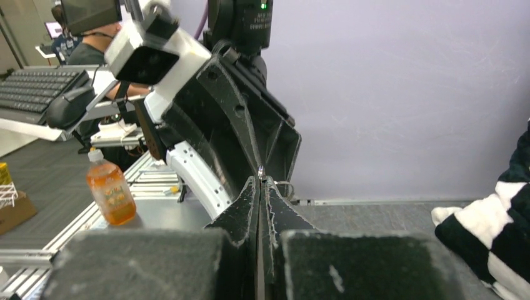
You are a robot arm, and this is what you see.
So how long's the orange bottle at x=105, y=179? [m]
0.213m
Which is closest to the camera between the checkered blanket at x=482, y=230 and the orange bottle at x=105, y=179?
The checkered blanket
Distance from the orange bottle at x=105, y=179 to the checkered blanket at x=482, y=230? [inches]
31.2in
